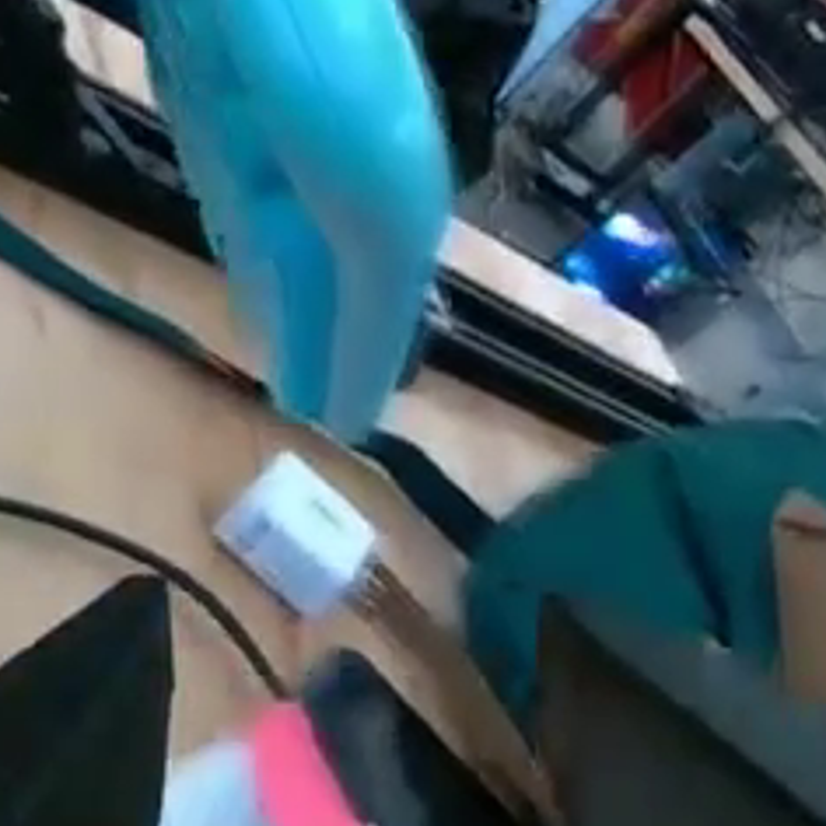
How much jaw opening does the white plug require? Report lengths in inches. No need to be exact. Digits only.
2
